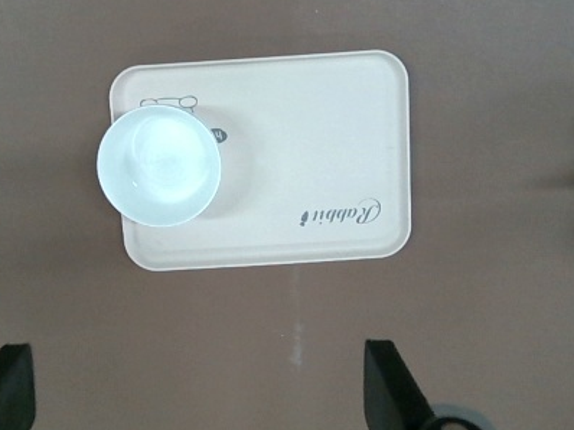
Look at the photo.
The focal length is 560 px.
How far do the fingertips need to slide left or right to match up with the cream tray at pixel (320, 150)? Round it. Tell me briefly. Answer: 10 centimeters right or so.
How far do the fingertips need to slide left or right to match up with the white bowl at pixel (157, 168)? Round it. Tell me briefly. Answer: 7 centimeters left or so.
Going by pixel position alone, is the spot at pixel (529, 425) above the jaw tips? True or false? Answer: False.
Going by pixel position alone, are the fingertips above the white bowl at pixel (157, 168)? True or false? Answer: False.
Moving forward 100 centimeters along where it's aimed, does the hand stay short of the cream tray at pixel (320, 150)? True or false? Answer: false
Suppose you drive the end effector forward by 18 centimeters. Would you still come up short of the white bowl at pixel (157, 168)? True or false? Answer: true
